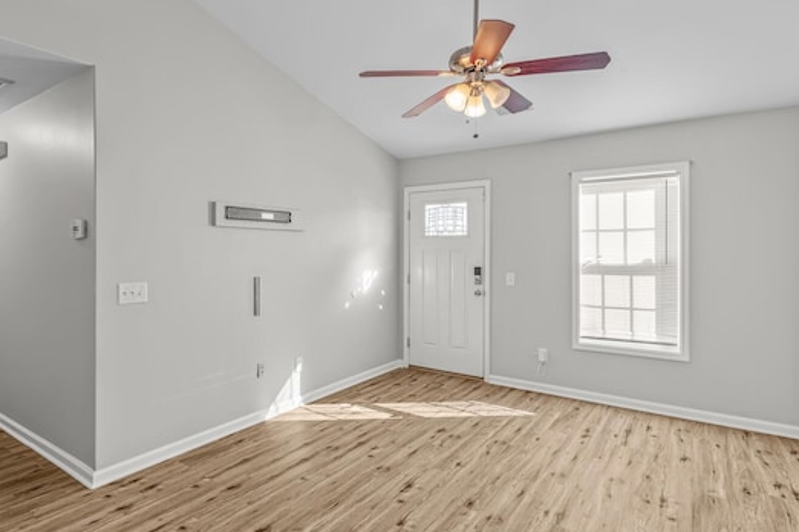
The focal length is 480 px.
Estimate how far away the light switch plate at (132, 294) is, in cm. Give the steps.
Edge pixels: (117, 293), (148, 293)
True size ≈ 18.9 cm
Size in pixels = 148 - 117 = 31 px
Distance from the camera = focal length × true size / size in pixels = 480 × 18.9 / 31 = 292.6 cm
